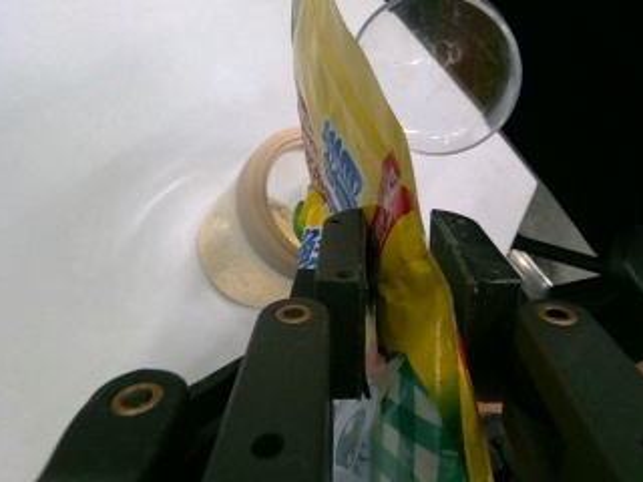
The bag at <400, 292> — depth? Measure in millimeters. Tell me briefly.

Estimated at 88 mm.

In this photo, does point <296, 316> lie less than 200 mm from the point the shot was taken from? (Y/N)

Y

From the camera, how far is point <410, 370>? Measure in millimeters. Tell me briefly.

Maybe 81 mm.

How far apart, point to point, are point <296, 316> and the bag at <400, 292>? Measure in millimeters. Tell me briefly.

Roughly 24 mm in a straight line.

